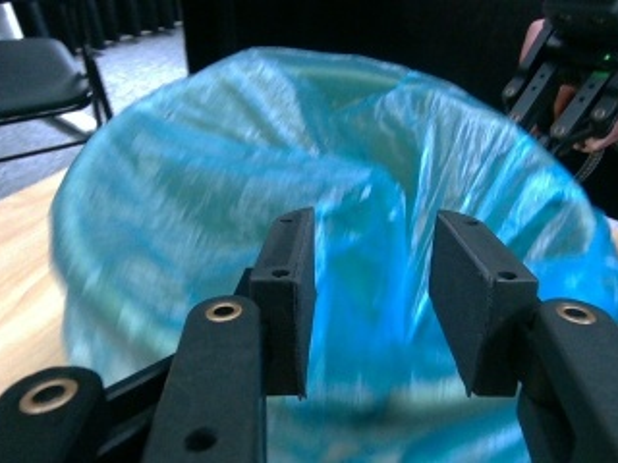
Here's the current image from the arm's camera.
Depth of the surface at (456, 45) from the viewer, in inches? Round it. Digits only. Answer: 46
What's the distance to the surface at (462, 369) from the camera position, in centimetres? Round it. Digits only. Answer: 8
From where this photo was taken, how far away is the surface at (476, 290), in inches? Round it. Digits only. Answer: 3
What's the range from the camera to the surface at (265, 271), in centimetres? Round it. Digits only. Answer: 8
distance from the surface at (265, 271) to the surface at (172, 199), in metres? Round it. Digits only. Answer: 0.11
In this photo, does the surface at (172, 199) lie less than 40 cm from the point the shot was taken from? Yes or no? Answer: Yes.
